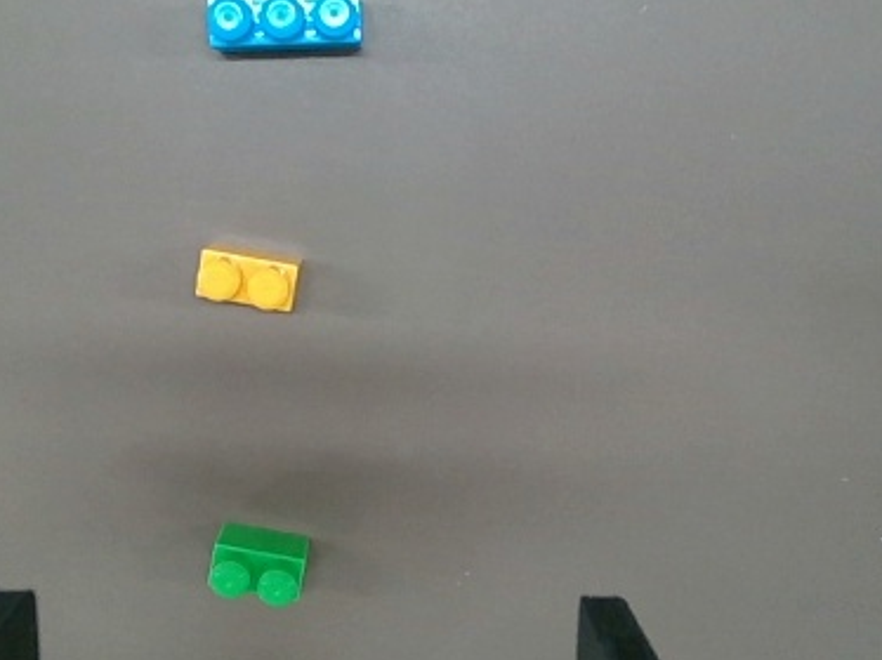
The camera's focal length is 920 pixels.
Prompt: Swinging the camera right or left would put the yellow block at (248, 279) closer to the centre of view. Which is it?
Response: Left.

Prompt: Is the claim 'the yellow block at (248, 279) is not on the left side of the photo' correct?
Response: No.

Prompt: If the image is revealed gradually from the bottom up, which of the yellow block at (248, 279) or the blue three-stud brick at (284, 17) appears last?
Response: The blue three-stud brick.

